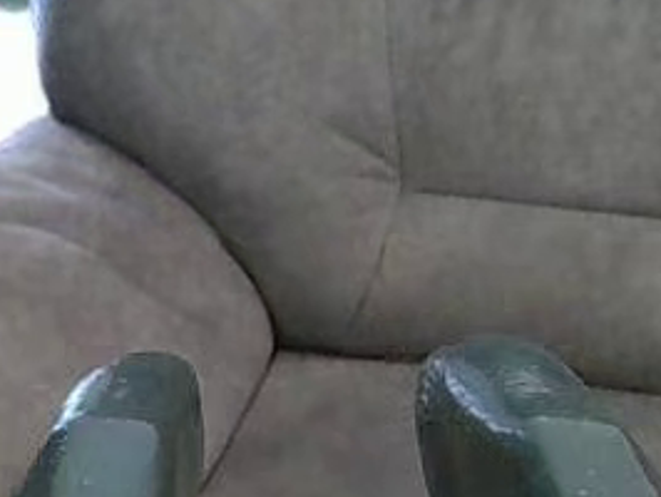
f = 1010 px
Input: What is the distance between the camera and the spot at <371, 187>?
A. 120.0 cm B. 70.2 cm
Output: B
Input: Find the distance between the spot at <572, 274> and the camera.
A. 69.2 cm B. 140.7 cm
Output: A
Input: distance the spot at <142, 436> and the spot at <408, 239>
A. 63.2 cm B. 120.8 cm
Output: A
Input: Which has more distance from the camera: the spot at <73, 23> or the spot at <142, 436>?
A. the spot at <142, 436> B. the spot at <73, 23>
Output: B
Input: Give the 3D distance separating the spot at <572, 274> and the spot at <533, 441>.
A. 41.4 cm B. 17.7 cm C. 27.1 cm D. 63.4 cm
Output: D
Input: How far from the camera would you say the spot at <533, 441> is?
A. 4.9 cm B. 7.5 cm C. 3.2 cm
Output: B
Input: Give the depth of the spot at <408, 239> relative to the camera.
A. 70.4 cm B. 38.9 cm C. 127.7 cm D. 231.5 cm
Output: A
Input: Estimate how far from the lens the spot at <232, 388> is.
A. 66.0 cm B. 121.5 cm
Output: A
